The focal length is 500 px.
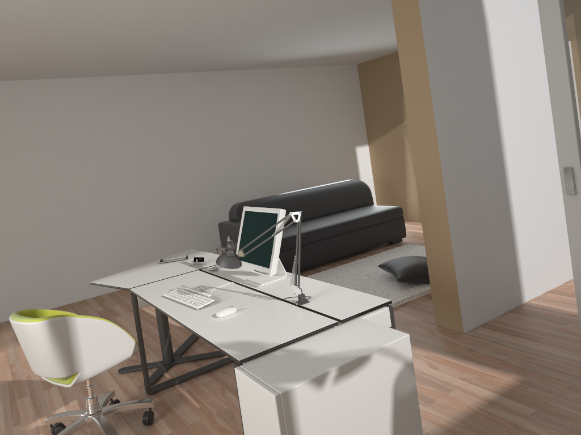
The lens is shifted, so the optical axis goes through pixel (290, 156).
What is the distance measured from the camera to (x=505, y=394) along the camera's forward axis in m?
2.65

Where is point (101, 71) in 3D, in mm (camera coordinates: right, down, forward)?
(-2203, -985, 5832)

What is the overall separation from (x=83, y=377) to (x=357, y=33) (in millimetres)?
4455

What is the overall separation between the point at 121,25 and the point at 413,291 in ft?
11.0

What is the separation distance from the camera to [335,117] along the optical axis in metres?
8.03

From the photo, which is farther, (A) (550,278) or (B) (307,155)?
(B) (307,155)

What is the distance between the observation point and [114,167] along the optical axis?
6156 millimetres

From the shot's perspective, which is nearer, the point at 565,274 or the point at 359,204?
the point at 565,274

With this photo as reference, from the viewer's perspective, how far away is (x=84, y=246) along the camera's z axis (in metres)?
5.92

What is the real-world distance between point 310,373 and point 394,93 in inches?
251

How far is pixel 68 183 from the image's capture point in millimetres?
5866

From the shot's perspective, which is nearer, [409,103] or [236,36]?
[409,103]

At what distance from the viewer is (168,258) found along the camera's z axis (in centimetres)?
408

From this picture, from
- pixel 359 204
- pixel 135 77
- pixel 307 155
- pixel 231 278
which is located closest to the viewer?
pixel 231 278

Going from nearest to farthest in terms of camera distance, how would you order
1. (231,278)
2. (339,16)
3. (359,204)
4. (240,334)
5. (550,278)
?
(240,334), (231,278), (550,278), (339,16), (359,204)

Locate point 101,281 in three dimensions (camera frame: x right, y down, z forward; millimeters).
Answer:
(-1364, 905, 3598)

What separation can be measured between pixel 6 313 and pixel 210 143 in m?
3.09

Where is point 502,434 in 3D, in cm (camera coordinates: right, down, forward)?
(99, 130, 233)

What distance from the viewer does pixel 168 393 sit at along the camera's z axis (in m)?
3.21

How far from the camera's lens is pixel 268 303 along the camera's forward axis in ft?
8.31

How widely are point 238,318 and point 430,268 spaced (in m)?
1.81

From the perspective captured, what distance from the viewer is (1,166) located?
551 cm

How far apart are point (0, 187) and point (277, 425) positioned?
16.4 feet
